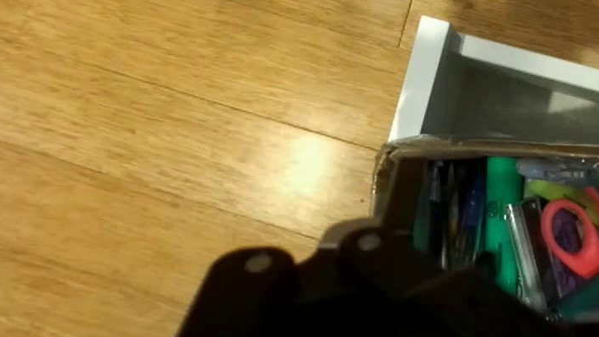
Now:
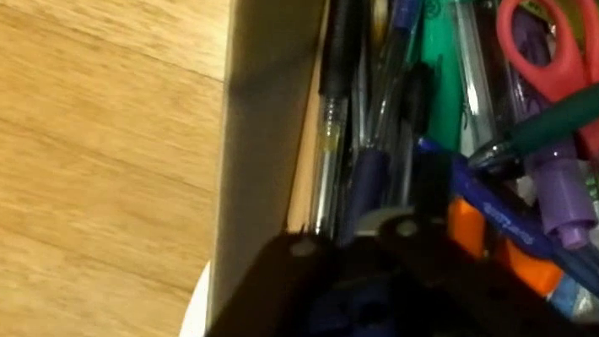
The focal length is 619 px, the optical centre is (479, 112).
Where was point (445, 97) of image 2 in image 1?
[505, 274]
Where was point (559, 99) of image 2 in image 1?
[589, 276]
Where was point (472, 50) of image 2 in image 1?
[523, 240]
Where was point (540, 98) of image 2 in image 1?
[575, 275]
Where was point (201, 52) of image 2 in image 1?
[267, 201]
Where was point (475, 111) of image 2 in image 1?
[528, 284]
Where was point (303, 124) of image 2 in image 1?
hidden
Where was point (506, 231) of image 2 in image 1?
out of view
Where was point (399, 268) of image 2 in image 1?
on the gripper
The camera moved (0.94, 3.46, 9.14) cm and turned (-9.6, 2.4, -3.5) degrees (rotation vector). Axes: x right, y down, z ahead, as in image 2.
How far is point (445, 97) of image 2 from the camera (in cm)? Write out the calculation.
Match in image 1: (505, 274)
Lens distortion: small
Corrected for the turn = (505, 274) rotated by (9.6, -2.4, 3.5) degrees = (472, 167)
Disparity in y = 167 - 97 = 70 px
Pixels from centre = 167 - 112 = 55 px
Depth = (focal length * move down - pixels from centre * move ahead) / disparity = (619 * 3.46 - 55 * 9.14) / 70 = (2141.74 - 502.7) / 70 = 1639.04 / 70 = 23.4 cm
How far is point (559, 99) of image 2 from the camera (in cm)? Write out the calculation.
Match in image 1: (589, 276)
Lens distortion: small
Corrected for the turn = (589, 276) rotated by (9.6, -2.4, 3.5) degrees = (553, 173)
Disparity in y = 173 - 99 = 74 px
Pixels from centre = 173 - 112 = 61 px
Depth = (focal length * move down - pixels from centre * move ahead) / disparity = (619 * 3.46 - 61 * 9.14) / 74 = (2141.74 - 557.54) / 74 = 1584.2 / 74 = 21.4 cm
